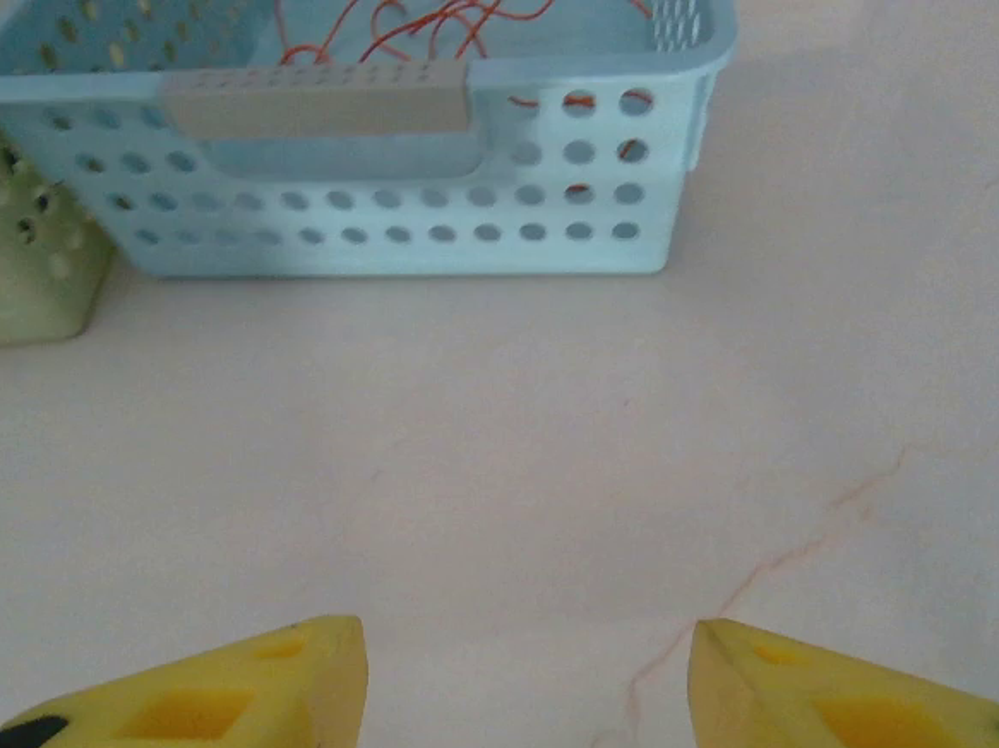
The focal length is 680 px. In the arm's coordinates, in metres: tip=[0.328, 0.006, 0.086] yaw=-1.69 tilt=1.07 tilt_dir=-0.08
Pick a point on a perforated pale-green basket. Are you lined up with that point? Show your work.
Perforated pale-green basket: at (43, 257)
Where the gripper would land if it went straight down: (548, 737)
Gap right in the image ≈ -0.159 m
Gap up in the image ≈ 0.137 m
Image right, in the arm's axes = (cos(yaw), sin(yaw)) = (cos(-1.69), sin(-1.69)) = (-0.119, -0.993)
Image up, in the arm's axes = (-sin(yaw), cos(yaw)) = (0.993, -0.119)
Move = gap right × image right + gap up × image up = -0.159 × (-0.119, -0.993) + 0.137 × (0.993, -0.119) = (0.155, 0.142) m
Target = tip + move = (0.328, 0.006) + (0.155, 0.142) = (0.483, 0.148) m
Length of the move = √(0.155² + 0.142²) = 0.210 m
Lined up (within 0.02 m)? 0.210 ≥ 0.02, so no
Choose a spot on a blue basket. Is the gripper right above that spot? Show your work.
Blue basket: at (538, 158)
Where the gripper would land if it went straight down: (548, 737)
Gap right in the image ≈ 0.003 m
Gap up in the image ≈ 0.135 m
Image right, in the arm's axes = (cos(yaw), sin(yaw)) = (cos(-1.69), sin(-1.69)) = (-0.119, -0.993)
Image up, in the arm's axes = (-sin(yaw), cos(yaw)) = (0.993, -0.119)
Move = gap right × image right + gap up × image up = 0.003 × (-0.119, -0.993) + 0.135 × (0.993, -0.119) = (0.134, -0.019) m
Target = tip + move = (0.328, 0.006) + (0.134, -0.019) = (0.462, -0.013) m
Length of the move = √(0.134² + (-0.019)²) = 0.135 m
Lined up (within 0.02 m)? 0.135 ≥ 0.02, so no
